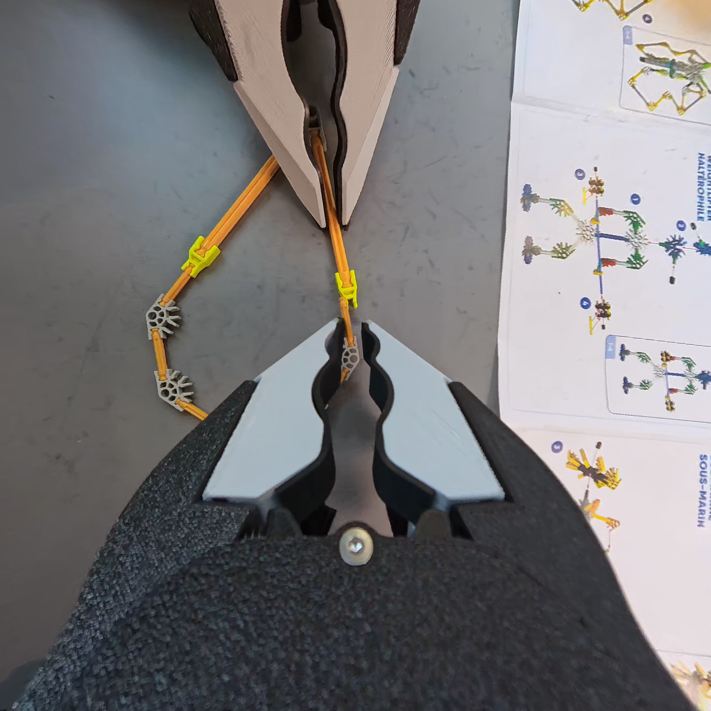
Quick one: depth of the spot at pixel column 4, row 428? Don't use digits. one hundred thirty-eight millimetres
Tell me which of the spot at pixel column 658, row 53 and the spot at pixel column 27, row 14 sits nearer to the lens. the spot at pixel column 27, row 14
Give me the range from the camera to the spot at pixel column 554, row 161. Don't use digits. one hundred seventy-eight millimetres
